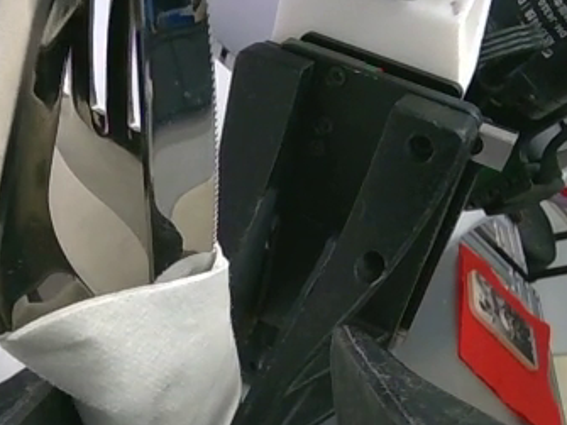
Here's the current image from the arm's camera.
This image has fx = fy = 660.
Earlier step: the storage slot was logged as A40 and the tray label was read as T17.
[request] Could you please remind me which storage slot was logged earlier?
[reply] The storage slot was logged as A40.
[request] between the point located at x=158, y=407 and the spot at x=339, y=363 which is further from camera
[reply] spot at x=339, y=363
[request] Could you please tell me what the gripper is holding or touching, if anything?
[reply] The wrapped cutlery is right beside the black gripper parts, but it isn't clear whether they are holding or touching it.
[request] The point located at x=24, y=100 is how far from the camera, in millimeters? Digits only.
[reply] 80
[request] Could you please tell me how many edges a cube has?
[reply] Twelve edges
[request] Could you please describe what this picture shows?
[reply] Shiny metal cutlery partly wrapped in a white napkin-like material appears beside black mechanical gripper parts, with a red flat item and other objects in the background.
